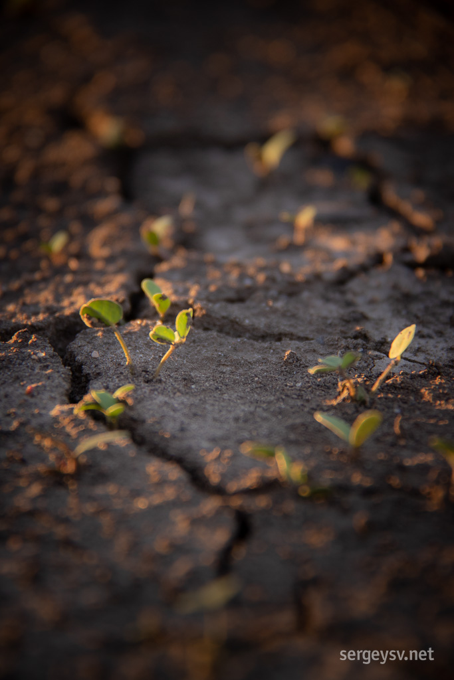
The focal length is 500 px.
Query: Measure how much further back the green leaf with notch at (102,311) is relative to the small sprout in crack at (283,465). Answer in millimeters.
Result: 29 mm
Query: Which is further off, the pair of cotyledon leaves at (108,401) or the spot at (377,556)?
Result: the pair of cotyledon leaves at (108,401)
Query: Depth reading at the single green leaf at (101,441), in millimeters?
Result: 117 mm
Query: how far away is the spot at (106,579) from the camera in this shot
Answer in millimeters.
Result: 101 mm
Query: How far back from the lens is the spot at (97,255), in millimeters?
Result: 200 mm
